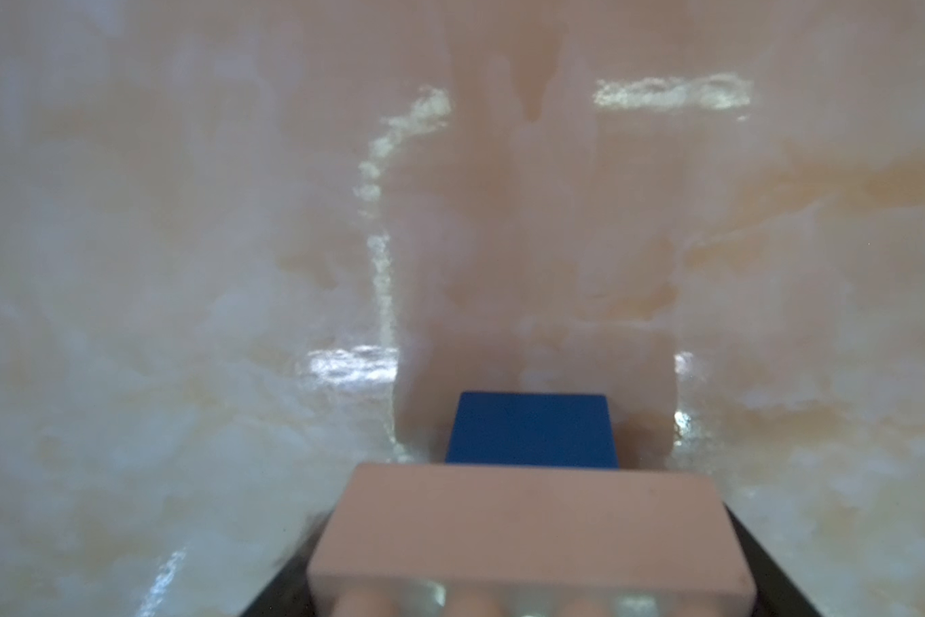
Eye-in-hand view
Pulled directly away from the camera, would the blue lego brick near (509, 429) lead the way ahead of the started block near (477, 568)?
yes
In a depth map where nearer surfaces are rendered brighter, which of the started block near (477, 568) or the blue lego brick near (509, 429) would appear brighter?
the started block
